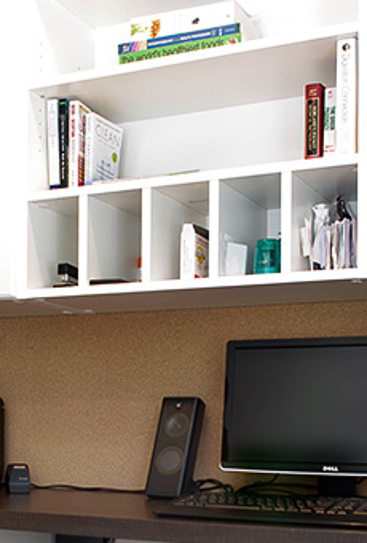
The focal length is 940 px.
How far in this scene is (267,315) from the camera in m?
2.40

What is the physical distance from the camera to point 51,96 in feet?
7.95

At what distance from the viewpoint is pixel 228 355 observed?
2315mm

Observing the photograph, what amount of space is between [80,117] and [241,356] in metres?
0.72

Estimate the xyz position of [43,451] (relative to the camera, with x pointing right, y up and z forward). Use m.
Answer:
(-0.40, -0.51, 2.61)

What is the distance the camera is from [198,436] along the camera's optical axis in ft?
7.77

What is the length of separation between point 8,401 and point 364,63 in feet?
4.49

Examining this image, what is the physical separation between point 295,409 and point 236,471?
24 cm

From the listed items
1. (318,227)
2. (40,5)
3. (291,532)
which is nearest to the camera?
(291,532)

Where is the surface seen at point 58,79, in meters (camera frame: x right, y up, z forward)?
(-0.31, 0.47, 2.34)

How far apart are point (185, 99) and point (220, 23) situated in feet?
0.76

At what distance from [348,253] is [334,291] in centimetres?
17

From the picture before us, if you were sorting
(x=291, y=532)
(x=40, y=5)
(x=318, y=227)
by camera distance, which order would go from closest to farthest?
(x=291, y=532), (x=318, y=227), (x=40, y=5)

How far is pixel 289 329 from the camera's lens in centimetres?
237

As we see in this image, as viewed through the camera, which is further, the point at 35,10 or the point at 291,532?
the point at 35,10

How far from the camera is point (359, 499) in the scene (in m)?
1.96

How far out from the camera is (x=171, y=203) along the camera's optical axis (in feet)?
7.55

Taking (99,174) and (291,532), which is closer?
(291,532)

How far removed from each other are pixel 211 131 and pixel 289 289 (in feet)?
1.79

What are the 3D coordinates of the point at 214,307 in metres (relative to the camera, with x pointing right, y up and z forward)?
(0.08, -0.09, 2.47)

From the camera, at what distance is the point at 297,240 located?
6.95ft

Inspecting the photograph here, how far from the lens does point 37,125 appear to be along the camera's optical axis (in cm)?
241
